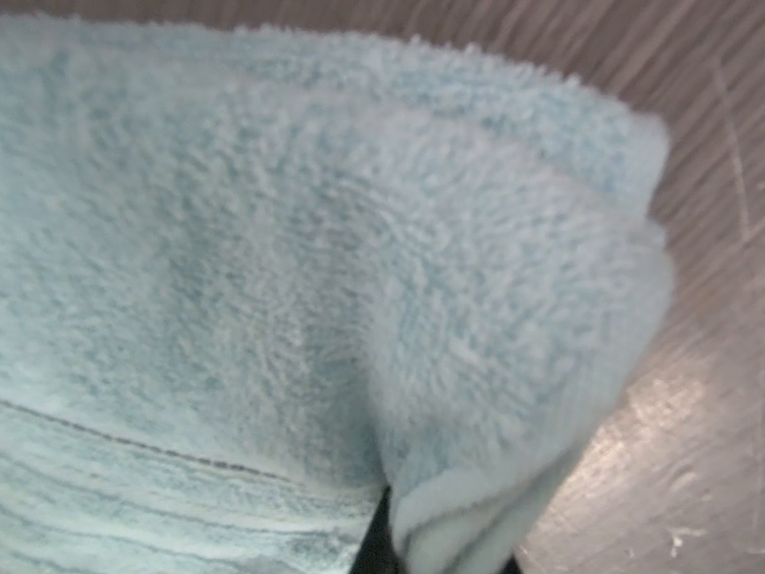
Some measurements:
Give the two-axis move, ignoring depth, that centers the gripper on the light blue towel at pixel (151, 316). (Unit: cm)
Answer: 6.3 cm to the left, 4.8 cm up
